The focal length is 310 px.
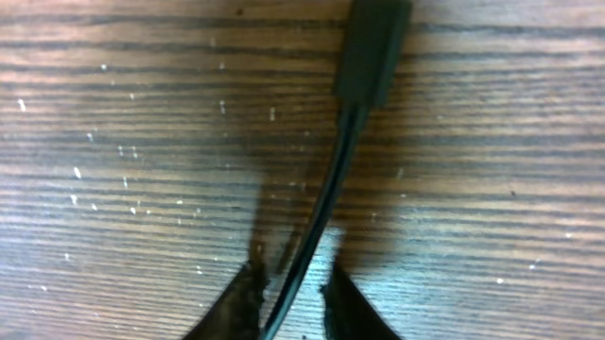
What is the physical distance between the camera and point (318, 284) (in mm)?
99

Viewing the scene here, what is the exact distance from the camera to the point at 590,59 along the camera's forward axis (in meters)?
0.063

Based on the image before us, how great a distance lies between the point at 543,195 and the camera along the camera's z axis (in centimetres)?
7.6

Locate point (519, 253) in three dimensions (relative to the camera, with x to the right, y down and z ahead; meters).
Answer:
(0.061, 0.024, 0.084)

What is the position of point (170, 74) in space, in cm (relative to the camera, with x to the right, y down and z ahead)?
(-3.2, -2.4, 7.6)

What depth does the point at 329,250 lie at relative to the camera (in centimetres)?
9.2

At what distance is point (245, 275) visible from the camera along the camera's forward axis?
3.42 inches

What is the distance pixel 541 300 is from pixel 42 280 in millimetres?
173

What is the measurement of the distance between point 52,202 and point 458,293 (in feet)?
0.435

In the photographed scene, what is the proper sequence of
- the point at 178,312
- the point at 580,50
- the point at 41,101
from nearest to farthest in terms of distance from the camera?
the point at 580,50, the point at 41,101, the point at 178,312

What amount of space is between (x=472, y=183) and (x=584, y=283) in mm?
47

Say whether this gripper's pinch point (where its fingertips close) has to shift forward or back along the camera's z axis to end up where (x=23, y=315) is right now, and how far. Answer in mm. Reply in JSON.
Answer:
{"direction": "forward", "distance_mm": 34}

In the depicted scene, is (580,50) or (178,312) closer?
(580,50)

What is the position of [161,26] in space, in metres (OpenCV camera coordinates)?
(-0.033, -0.033, 0.072)

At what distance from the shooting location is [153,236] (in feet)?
0.327

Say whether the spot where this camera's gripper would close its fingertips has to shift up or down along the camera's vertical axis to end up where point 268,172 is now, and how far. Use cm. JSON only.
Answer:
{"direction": "up", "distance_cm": 3.4}

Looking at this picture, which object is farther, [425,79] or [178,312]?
[178,312]

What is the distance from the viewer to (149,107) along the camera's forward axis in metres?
0.081

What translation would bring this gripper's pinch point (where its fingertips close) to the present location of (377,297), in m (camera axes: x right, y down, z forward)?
(0.025, 0.007, 0.003)

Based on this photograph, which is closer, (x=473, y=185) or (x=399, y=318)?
(x=473, y=185)

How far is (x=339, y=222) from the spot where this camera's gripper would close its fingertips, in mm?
24

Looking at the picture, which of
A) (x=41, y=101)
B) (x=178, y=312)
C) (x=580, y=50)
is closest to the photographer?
(x=580, y=50)

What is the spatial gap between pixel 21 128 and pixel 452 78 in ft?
0.387

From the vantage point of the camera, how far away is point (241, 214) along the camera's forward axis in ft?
0.300

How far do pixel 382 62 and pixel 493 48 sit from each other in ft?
0.079

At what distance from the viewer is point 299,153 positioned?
8.1cm
